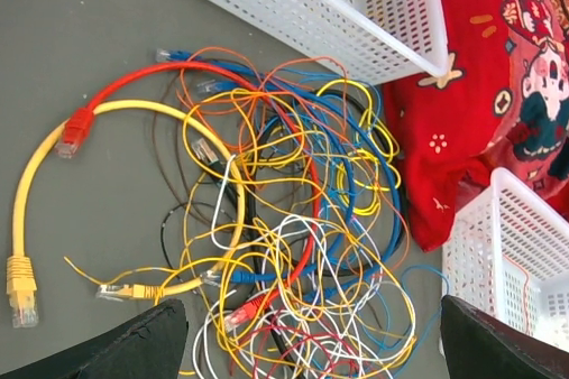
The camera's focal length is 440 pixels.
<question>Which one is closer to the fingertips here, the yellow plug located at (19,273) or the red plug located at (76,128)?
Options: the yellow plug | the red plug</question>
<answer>the yellow plug</answer>
